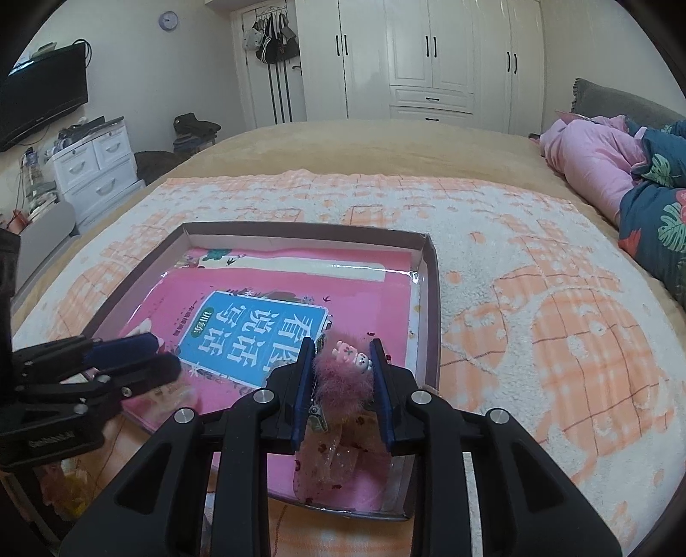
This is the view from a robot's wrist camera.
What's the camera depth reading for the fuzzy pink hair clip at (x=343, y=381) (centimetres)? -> about 9.9 centimetres
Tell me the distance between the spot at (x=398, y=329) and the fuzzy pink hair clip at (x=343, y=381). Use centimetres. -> about 11.2 centimetres
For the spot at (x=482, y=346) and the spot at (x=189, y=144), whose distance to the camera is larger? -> the spot at (x=189, y=144)
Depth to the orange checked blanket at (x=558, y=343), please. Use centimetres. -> about 16.5 centimetres
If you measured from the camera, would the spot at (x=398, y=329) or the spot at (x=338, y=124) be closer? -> the spot at (x=398, y=329)
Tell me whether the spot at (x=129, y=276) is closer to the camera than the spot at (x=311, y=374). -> nope
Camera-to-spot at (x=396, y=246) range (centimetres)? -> about 24.8 centimetres
